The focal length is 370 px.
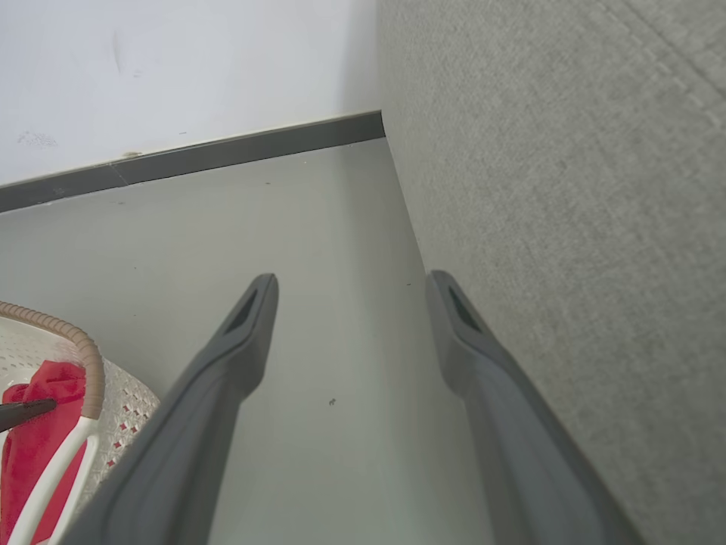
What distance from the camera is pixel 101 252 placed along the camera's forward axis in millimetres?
462

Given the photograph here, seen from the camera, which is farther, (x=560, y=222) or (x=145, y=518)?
(x=560, y=222)

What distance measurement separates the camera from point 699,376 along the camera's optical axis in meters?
0.083

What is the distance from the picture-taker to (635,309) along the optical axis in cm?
9.6

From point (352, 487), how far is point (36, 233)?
0.541 metres

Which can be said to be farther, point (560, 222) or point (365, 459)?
point (365, 459)

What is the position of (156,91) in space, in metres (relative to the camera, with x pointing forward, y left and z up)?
(0.415, 0.243, 0.214)

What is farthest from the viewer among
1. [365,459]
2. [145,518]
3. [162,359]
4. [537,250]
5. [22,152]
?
[22,152]

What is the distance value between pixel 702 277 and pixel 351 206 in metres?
0.408

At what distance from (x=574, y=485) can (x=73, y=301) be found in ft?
1.761

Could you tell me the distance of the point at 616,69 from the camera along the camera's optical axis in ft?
0.335

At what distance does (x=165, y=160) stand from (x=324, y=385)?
38.2 centimetres

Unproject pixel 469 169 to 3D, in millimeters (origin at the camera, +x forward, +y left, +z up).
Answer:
(165, -46, 44)

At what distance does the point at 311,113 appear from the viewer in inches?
18.96

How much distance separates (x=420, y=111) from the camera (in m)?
0.220

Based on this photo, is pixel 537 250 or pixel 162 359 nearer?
pixel 537 250

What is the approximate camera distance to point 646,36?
3.81 inches

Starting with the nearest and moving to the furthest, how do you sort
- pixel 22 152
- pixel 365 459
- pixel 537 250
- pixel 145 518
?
pixel 145 518
pixel 537 250
pixel 365 459
pixel 22 152

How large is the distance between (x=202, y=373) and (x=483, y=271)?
12.4cm

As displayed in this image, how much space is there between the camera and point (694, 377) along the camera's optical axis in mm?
84

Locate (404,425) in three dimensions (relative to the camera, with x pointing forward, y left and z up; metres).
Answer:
(0.344, -0.037, -0.138)

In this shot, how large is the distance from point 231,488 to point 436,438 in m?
0.188

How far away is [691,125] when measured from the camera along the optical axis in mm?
87
